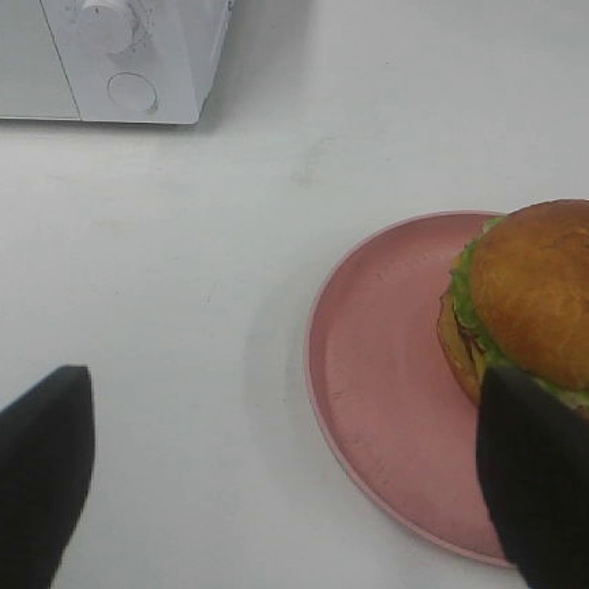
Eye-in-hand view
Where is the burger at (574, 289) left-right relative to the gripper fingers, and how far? Right: 13.5 centimeters.
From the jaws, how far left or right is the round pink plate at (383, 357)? Right: 6.1 centimeters.
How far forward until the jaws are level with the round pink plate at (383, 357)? 24.4 centimeters.
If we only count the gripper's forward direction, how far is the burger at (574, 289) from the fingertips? 18.0 centimeters.
